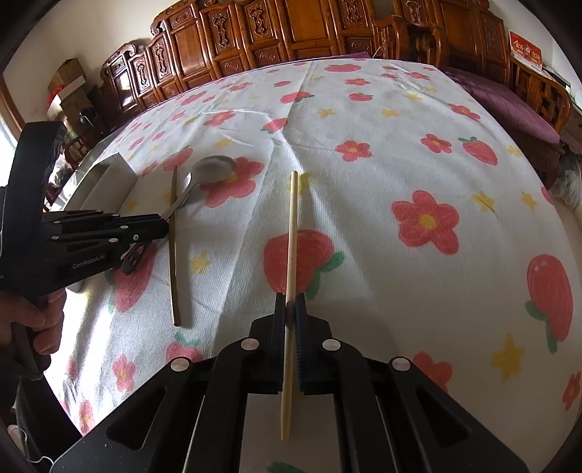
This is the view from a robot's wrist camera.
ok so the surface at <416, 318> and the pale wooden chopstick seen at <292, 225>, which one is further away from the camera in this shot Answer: pale wooden chopstick seen at <292, 225>
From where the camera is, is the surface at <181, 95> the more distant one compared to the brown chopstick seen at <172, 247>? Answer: yep
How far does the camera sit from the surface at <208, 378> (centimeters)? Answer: 6.7
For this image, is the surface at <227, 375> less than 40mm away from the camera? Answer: nope
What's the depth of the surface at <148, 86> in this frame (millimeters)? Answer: 1041
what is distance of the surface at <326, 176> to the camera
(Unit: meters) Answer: 0.181
